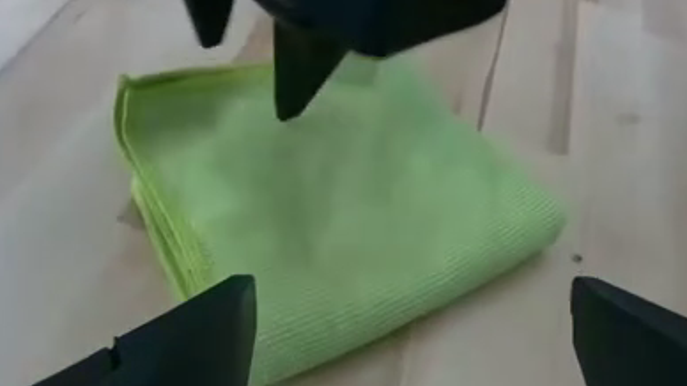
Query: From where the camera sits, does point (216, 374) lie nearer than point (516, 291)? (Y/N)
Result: Y
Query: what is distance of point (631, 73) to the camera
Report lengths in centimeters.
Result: 32.8cm
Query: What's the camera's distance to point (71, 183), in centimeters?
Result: 23.9cm
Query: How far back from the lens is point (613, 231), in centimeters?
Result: 25.0cm
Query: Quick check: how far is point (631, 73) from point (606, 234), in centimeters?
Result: 12.9cm
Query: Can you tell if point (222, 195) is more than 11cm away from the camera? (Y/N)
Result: Y
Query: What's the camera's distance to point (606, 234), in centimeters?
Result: 24.9cm
